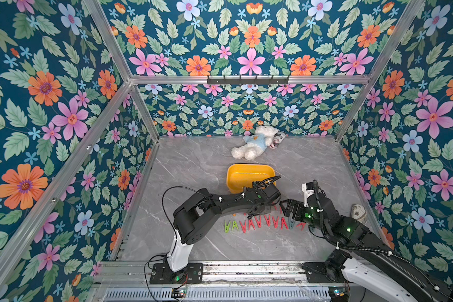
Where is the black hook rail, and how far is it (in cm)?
(224, 81), 93.7 cm
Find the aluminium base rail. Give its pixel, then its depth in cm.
(233, 272), 76.5 cm
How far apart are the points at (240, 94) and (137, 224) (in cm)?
82.4
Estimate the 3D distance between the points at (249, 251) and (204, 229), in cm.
41.2
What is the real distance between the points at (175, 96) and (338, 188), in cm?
99.2
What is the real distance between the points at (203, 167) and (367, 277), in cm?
83.0
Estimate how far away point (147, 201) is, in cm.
95.9
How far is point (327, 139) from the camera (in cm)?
122.5
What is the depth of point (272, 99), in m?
1.062
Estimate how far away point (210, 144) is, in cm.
119.0
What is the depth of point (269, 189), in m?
0.731
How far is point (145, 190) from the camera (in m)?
1.005
